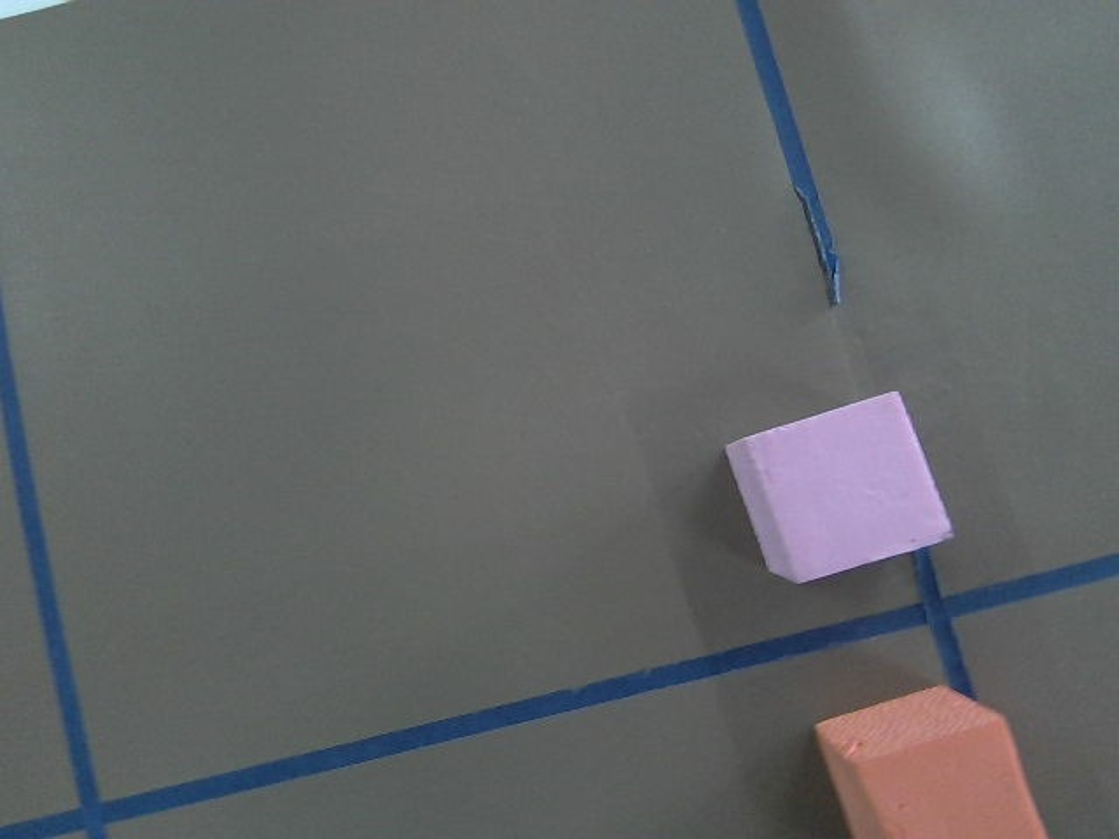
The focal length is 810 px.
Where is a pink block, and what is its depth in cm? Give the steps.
Pixel: (836, 488)
Edge pixels: (751, 518), (926, 463)
Size in pixels = √((926 − 751)² + (518 − 463)²) = 183 px
Real size ≈ 6.9 cm
Distance from the camera = focal length × real size ÷ size in pixels = 810 × 6.9 ÷ 183 = 30.5 cm
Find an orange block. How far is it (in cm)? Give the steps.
Pixel: (922, 764)
Edge pixels: (842, 807), (1016, 754)
Size in pixels = √((1016 − 842)² + (807 − 754)²) = 182 px
Real size ≈ 7.0 cm
Distance from the camera = focal length × real size ÷ size in pixels = 810 × 7.0 ÷ 182 = 31.2 cm
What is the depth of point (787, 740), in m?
0.36
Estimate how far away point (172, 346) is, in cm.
39.6
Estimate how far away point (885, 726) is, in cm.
32.8
